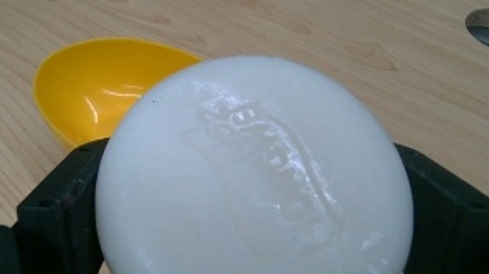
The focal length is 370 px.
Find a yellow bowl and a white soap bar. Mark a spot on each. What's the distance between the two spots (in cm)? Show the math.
Yellow bowl: pixel (94, 78), depth ~ 20.9 cm
White soap bar: pixel (254, 195), depth ~ 6.9 cm
Gap across the image ~ 9.0 cm
Depth gap = 20.9 - 6.9 = 14.0 cm
Total distance = sqrt(gap across the image**2 + depth gap**2) = sqrt(9.0**2 + 14.0**2) = 16.6 cm
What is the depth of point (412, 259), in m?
0.080
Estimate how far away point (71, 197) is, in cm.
7.0
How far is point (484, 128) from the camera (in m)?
0.229
